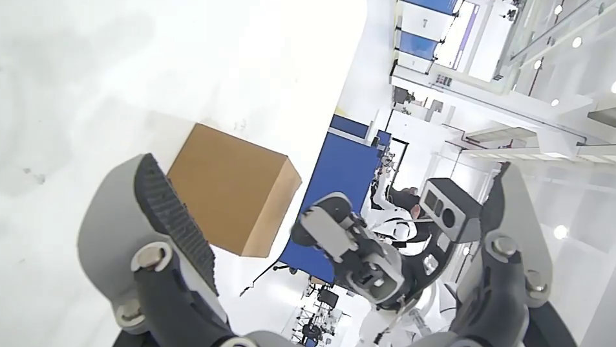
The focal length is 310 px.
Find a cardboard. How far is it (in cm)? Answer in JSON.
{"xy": [238, 187], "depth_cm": 23.8}
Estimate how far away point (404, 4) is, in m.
4.818
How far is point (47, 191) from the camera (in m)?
0.146
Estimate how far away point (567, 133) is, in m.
5.666
